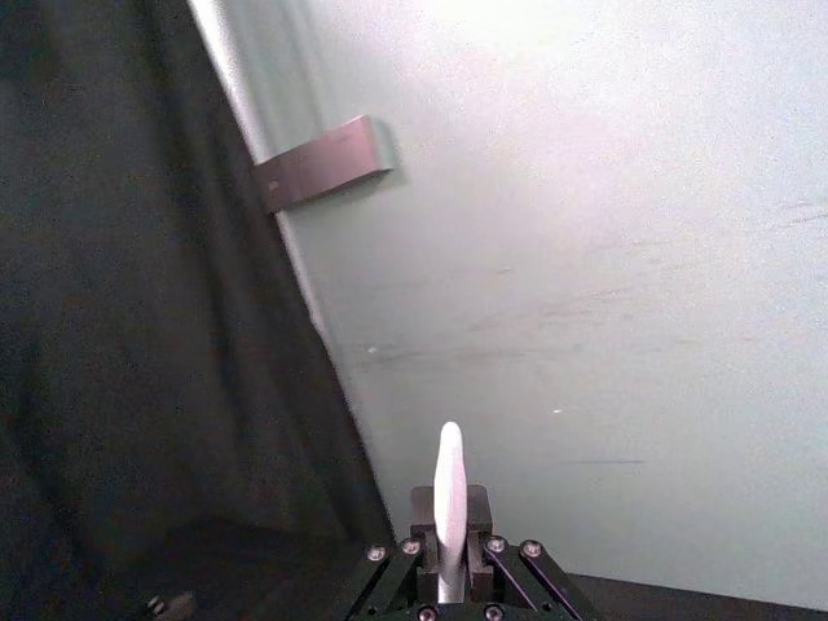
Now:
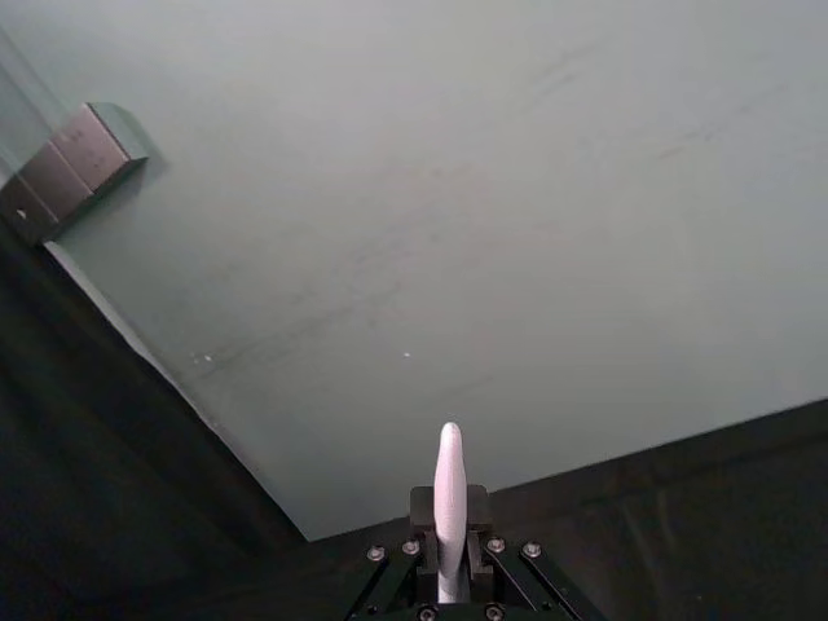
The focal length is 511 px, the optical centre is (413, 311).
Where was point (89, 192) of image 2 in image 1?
[335, 185]
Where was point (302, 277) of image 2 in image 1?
[487, 311]
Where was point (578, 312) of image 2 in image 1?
[751, 433]
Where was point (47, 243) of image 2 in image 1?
[278, 214]
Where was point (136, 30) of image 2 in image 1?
[425, 66]
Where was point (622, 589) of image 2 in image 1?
out of view
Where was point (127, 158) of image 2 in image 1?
[377, 167]
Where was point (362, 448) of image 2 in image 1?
[481, 479]
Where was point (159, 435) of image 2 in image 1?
[310, 402]
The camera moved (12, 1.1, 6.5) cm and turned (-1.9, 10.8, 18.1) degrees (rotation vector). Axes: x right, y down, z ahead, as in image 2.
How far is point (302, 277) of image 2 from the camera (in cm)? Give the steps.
Match in image 1: (487, 311)
Lens distortion: small
With the camera's turn undone = (487, 311) rotated by (1.9, -10.8, -18.1) degrees = (385, 287)
Shift in x = 385 - 302 = 83 px
Pixels from centre = 385 - 413 = -28 px
Depth = (focal length * move right - pixels from centre * move ahead) / shift = (511 * 12 - (-28) * 6.5) / 83 = (6132 - (-182)) / 83 = 6314 / 83 = 76.1 cm
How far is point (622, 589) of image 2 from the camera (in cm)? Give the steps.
Match in image 1: out of view, so can't triangulate
Depth by eye ≈ 32.6 cm
